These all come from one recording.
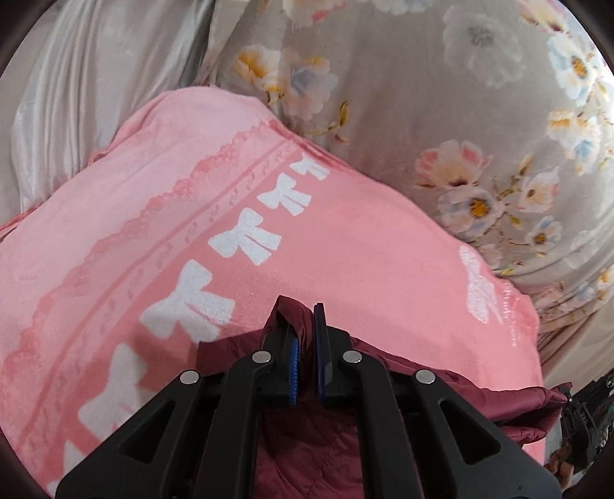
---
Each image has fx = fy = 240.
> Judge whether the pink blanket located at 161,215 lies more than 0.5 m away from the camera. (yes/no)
No.
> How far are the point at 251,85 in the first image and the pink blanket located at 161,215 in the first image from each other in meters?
0.444 m.
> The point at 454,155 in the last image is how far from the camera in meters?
0.480 m.
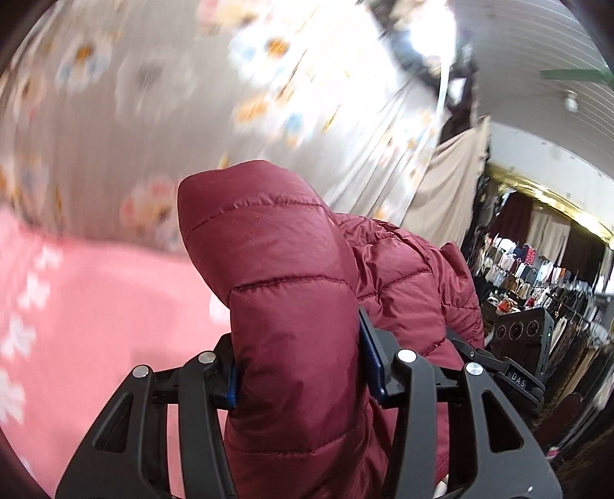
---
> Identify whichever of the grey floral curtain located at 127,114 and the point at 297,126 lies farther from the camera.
The point at 297,126.
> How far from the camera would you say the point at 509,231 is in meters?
2.038 m.
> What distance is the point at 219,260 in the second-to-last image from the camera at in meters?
0.317 m.
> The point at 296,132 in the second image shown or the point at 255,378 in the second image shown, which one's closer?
The point at 255,378 in the second image shown.
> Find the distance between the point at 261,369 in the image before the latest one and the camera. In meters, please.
0.068 m.
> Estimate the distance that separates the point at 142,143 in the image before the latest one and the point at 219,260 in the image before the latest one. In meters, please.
0.308 m.
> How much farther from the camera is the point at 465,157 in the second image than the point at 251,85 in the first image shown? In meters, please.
0.502 m.
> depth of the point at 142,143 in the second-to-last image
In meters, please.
0.355 m.
